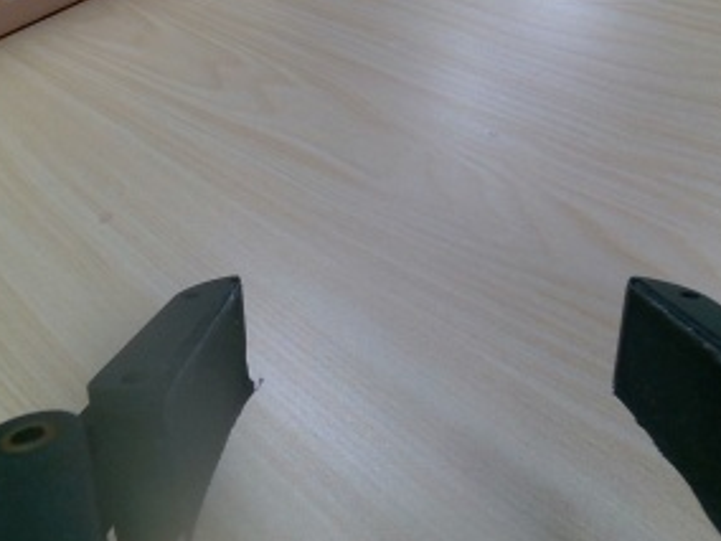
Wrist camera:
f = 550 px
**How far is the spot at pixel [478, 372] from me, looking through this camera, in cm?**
~15.8 cm

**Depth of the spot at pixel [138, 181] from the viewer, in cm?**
~23.7 cm

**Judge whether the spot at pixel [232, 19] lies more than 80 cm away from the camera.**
No

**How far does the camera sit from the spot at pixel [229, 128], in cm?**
~25.3 cm

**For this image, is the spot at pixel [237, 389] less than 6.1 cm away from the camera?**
No

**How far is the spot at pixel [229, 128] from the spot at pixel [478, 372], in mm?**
~163 mm

